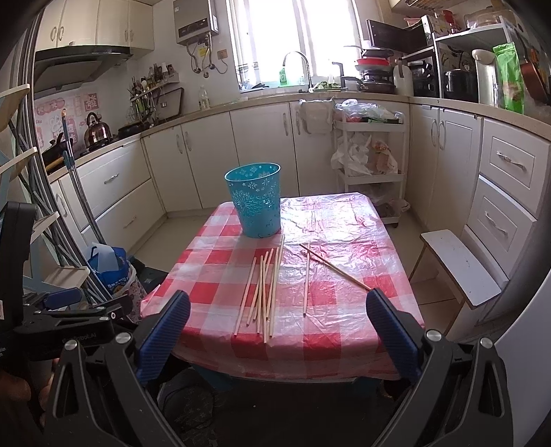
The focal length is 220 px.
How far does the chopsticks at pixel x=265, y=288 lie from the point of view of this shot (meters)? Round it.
About 0.39 metres.
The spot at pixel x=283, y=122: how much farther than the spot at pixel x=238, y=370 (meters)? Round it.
About 0.88 metres.
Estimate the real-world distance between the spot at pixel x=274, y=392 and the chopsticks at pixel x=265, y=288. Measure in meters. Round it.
About 0.44 metres.
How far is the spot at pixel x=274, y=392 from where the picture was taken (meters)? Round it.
About 0.53 metres.
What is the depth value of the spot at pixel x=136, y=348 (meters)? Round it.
About 0.06 metres.
